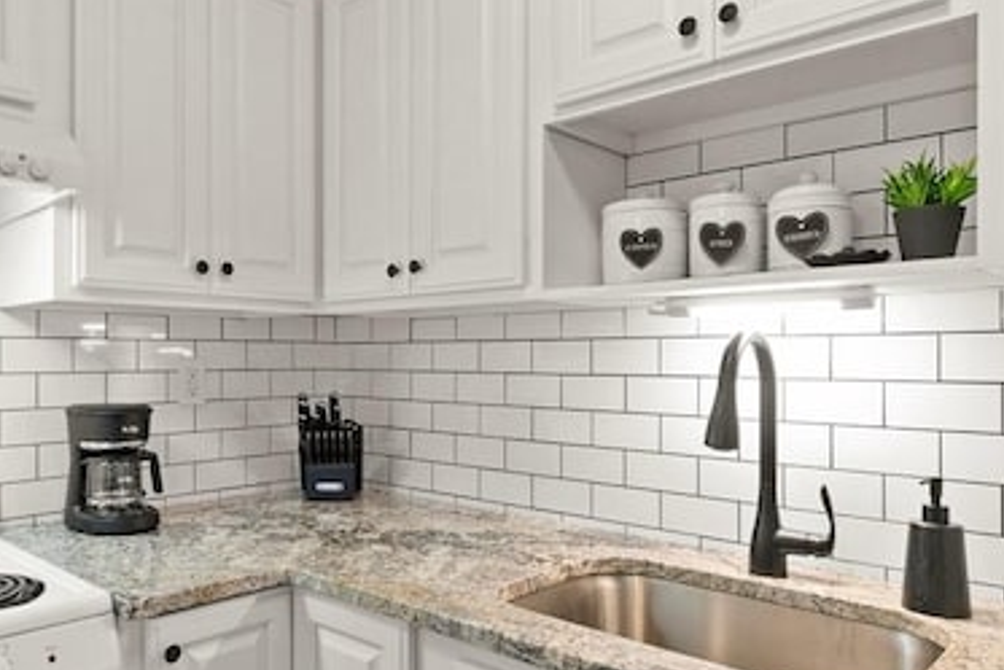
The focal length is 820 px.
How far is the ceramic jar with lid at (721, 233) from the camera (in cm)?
144.1
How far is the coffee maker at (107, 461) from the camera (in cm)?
187.1
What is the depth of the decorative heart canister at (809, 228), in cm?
136.9
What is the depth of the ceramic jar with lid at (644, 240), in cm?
154.3
